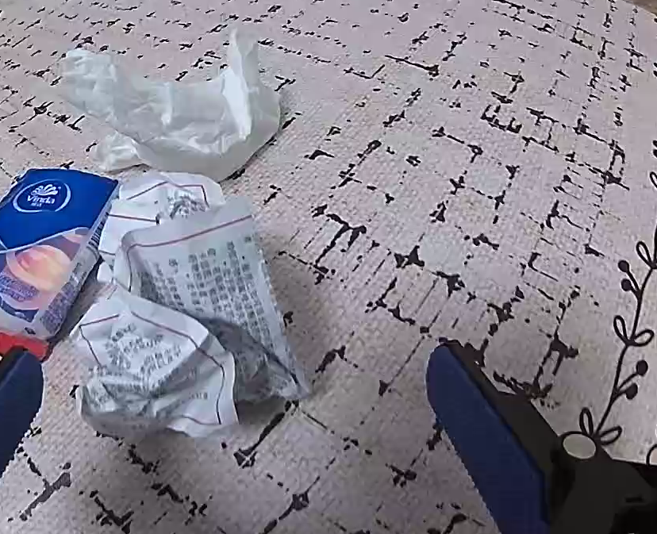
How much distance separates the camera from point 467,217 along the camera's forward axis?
0.609 ft

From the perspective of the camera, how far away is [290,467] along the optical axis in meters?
0.14

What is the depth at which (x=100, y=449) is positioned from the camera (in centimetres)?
13.9

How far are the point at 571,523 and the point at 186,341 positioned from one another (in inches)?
3.35

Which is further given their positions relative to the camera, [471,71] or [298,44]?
[298,44]

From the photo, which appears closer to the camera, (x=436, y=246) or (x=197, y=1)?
(x=436, y=246)

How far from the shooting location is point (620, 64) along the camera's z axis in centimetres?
24.2

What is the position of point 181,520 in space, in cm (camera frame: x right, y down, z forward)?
(-4.0, 7.7, 12.8)

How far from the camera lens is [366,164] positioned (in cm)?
20.3

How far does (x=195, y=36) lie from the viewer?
10.76 inches

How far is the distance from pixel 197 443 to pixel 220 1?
28.9cm

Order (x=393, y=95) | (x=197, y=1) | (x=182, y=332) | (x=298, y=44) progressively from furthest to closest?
(x=197, y=1) → (x=298, y=44) → (x=393, y=95) → (x=182, y=332)

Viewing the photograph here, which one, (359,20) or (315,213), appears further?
(359,20)

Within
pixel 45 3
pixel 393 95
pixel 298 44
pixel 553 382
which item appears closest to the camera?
pixel 553 382

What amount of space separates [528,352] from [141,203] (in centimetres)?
13.0

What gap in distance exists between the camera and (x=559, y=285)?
0.17 meters

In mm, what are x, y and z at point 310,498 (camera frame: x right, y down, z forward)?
(-3, 68, 132)

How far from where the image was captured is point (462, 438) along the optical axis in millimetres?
100

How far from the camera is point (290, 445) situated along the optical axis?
14.2cm

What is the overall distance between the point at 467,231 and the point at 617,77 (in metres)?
0.16

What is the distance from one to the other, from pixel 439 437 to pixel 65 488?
119 millimetres

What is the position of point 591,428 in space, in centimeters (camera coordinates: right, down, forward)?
(8.8, 5.4, 13.8)

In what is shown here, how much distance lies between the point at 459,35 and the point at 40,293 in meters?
0.26
